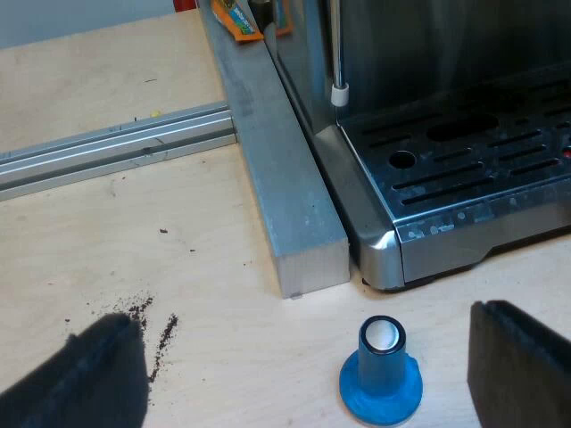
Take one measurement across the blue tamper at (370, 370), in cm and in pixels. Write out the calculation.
Actual size ≈ 4.8 cm
Edges: (340, 370), (419, 370)
Size in the image = 419 − 340 = 79 px
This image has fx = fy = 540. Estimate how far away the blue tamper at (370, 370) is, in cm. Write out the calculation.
Depth = focal length × actual size / size in the image = 540 × 4.8 / 79 = 32.8 cm
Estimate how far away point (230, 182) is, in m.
0.479
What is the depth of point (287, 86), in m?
0.475
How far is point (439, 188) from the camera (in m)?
0.372
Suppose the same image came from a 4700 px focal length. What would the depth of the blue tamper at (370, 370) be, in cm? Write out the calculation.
Depth = focal length × actual size / size in the image = 4700 × 4.8 / 79 = 285.6 cm
